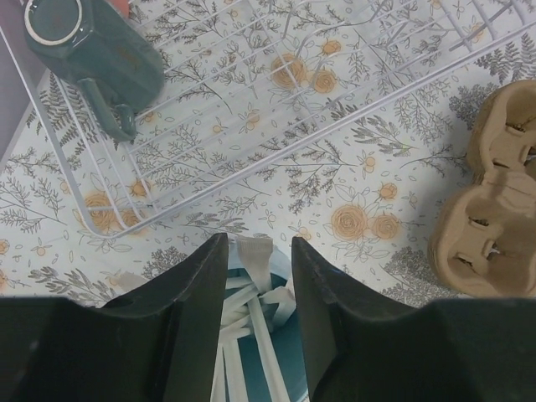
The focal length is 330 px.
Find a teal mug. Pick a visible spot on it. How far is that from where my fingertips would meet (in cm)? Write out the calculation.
Where the fingertips would meet: at (258, 243), depth: about 14.9 cm
Teal mug: at (100, 50), depth: about 25.9 cm
Forward = object depth - fingertip depth = 25.9 - 14.9 = 11.0 cm
Right of the fingertips: about -12.7 cm
Down from the fingertips: about -14.0 cm
Total distance = sqrt(forward^2 + right^2 + down^2) = sqrt(11.0^2 + (-12.7)^2 + (-14.0)^2) = 21.9 cm
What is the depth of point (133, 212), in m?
0.36
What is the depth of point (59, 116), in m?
0.37
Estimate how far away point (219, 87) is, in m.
0.37
